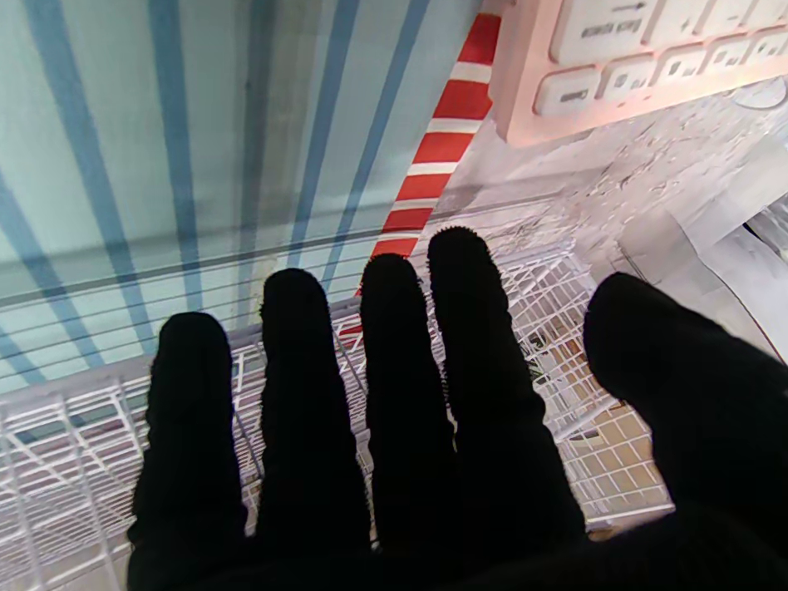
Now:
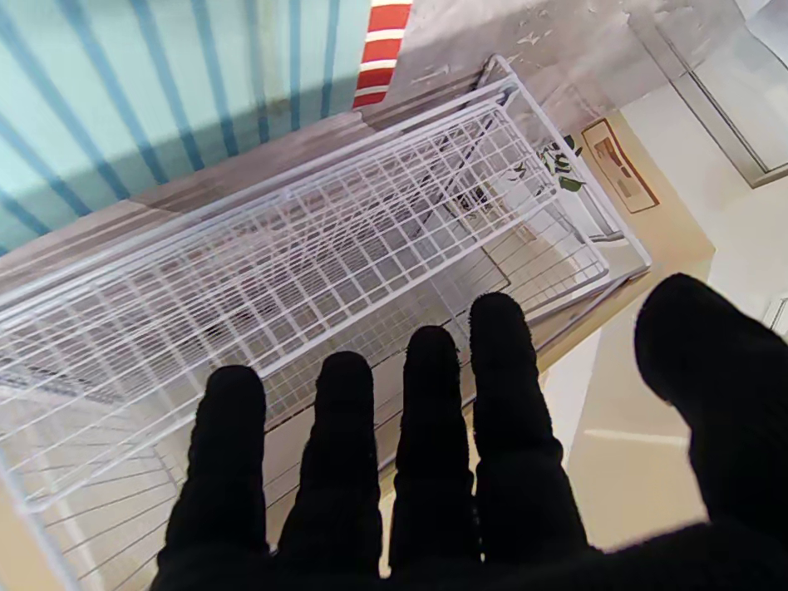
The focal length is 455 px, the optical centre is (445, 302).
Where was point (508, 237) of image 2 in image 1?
hidden
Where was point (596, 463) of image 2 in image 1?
out of view
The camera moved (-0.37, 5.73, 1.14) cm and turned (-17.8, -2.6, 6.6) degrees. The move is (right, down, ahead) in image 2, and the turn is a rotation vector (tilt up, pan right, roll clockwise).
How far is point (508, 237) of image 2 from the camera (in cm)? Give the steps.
Match in image 1: hidden, so can't triangulate
Depth ≈ 59.9 cm
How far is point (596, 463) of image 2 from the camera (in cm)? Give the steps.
Match in image 1: out of view, so can't triangulate
Depth ≈ 49.5 cm
